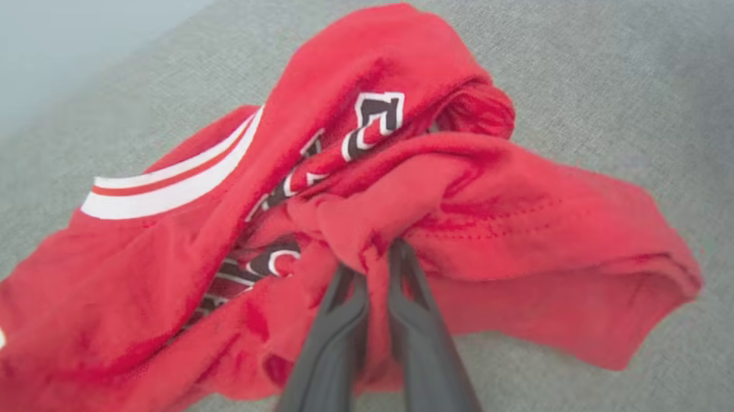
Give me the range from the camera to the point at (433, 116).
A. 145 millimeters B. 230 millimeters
A
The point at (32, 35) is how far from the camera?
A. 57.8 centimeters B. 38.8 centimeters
B
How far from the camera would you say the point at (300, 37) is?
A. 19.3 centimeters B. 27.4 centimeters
B
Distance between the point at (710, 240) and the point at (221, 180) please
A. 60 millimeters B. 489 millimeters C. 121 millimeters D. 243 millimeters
D
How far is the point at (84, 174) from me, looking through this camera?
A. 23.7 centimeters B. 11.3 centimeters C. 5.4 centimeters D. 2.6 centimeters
A
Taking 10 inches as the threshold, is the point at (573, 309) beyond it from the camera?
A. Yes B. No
B
